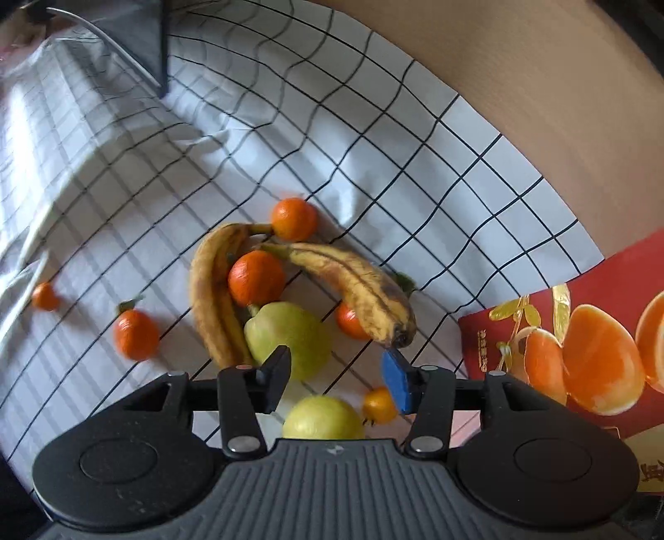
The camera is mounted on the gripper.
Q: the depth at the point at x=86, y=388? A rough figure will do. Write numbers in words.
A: eight inches
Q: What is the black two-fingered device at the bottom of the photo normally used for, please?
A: Gripping and picking up objects.
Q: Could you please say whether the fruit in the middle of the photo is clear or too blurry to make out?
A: The fruit in the middle is clear enough to make out easily.
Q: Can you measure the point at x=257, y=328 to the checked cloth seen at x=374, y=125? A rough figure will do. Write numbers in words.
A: eight inches
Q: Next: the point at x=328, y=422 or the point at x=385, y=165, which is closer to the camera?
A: the point at x=328, y=422
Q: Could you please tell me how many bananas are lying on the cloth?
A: There are two bananas on the cloth.
